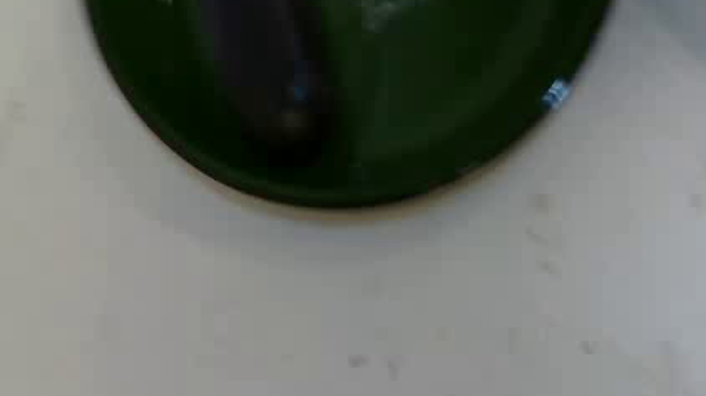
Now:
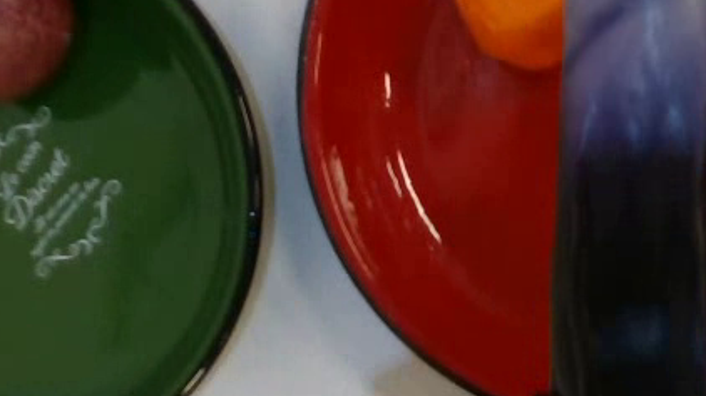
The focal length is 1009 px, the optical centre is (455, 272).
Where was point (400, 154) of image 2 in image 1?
out of view
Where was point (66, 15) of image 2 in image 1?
out of view
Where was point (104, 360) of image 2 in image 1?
[447, 97]
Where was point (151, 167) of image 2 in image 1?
out of view
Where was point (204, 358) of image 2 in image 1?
[574, 55]
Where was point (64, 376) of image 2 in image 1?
[405, 122]
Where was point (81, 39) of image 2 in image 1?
out of view
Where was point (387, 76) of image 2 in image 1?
out of view
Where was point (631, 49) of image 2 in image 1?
out of view
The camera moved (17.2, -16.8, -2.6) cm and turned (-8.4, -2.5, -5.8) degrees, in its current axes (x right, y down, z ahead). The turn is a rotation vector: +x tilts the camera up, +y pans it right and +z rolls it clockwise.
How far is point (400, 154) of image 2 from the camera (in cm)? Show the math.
In image 1: out of view, so can't triangulate
Depth ≈ 39.2 cm
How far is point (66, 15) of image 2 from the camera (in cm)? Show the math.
In image 1: out of view, so can't triangulate
Depth ≈ 40.0 cm
